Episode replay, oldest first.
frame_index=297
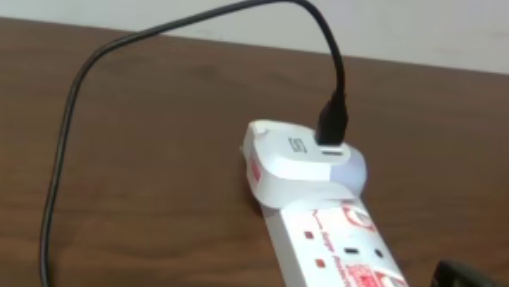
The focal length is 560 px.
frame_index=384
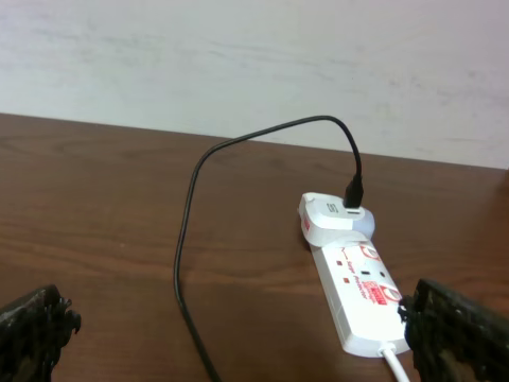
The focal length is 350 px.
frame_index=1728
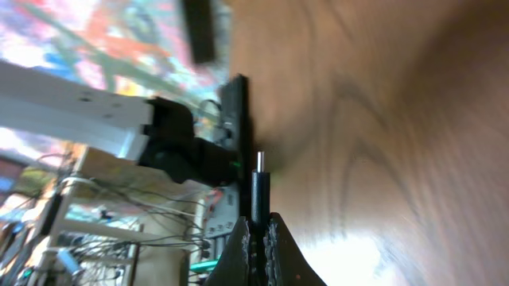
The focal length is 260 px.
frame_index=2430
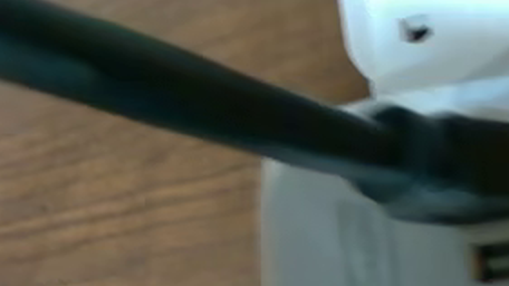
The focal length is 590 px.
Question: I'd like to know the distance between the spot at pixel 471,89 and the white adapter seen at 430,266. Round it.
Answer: 3 centimetres

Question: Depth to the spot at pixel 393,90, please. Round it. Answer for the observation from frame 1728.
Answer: 29 centimetres

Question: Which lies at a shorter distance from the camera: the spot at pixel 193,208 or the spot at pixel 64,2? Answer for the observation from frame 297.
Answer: The spot at pixel 193,208

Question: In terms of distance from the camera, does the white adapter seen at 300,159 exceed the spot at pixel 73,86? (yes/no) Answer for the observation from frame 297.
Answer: No

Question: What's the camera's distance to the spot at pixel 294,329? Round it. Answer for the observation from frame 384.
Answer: 28 centimetres

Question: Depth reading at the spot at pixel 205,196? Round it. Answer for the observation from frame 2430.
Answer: 18 centimetres

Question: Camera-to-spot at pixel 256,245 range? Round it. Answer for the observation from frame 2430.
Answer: 16 centimetres

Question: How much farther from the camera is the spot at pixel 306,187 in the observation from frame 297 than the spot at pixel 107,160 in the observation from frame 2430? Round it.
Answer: 16 centimetres

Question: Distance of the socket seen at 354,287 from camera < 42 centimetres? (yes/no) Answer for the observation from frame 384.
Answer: Yes

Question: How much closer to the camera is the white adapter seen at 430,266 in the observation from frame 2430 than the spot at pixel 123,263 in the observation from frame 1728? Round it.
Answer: 193 centimetres

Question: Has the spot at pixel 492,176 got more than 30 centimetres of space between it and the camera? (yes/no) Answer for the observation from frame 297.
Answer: Yes

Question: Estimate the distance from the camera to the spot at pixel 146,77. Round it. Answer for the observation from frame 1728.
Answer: 100 centimetres

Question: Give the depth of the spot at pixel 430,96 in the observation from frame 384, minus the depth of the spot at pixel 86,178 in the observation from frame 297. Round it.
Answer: 24 centimetres

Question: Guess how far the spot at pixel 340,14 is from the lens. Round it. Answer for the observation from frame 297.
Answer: 64 centimetres

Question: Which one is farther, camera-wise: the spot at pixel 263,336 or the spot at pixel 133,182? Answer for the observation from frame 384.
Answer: The spot at pixel 133,182

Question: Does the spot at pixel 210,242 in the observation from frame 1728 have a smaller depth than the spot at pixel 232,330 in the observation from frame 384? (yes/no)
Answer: No

